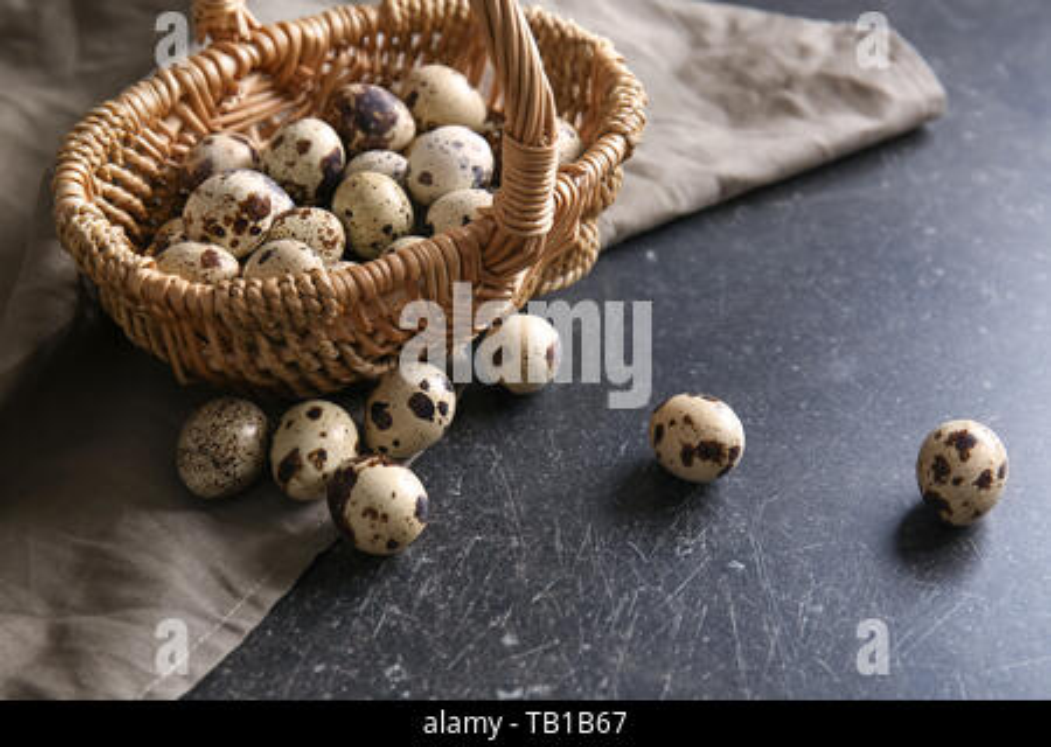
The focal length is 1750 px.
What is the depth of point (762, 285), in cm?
60.6
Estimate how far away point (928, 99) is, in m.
0.673
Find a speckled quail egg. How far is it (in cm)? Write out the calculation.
Location: (961, 470)
Edge pixels: (958, 526), (965, 421)
Span in pixels = sqrt((965 - 958)**2 + (526 - 421)**2) = 105 px
True span ~ 3.1 cm
Depth = focal length * true span / span in pixels = 1750 * 3.1 / 105 = 51.7 cm
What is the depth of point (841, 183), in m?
0.655
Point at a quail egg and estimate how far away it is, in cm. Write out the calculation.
Location: (234, 211)
Edge pixels: (185, 225), (288, 197)
Span in pixels = sqrt((288 - 185)**2 + (225 - 197)**2) = 107 px
True span ~ 3.2 cm
Depth = focal length * true span / span in pixels = 1750 * 3.2 / 107 = 52.3 cm
